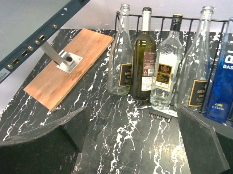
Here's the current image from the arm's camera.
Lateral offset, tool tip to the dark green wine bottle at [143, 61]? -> Right 1.2 inches.
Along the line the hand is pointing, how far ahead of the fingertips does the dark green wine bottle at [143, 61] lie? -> 11.7 inches.
